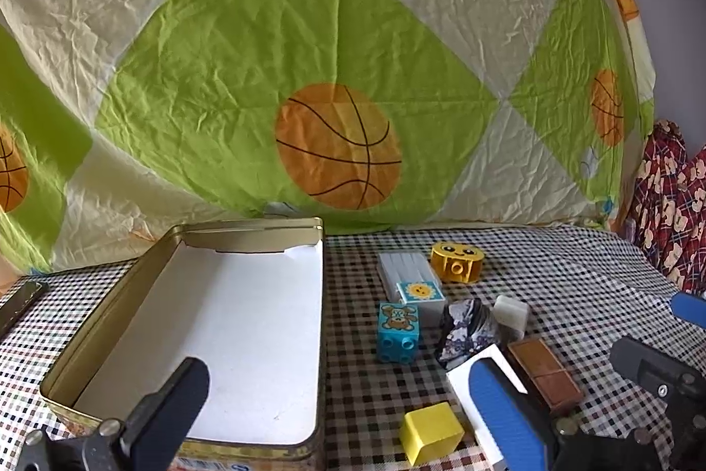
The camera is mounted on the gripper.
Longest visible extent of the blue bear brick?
Looks like 4.6 centimetres.
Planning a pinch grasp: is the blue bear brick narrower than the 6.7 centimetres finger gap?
yes
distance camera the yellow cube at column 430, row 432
The camera is 15.2 centimetres from the yellow cube at column 430, row 432.
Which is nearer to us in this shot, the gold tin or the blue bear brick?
The nearer one is the gold tin.
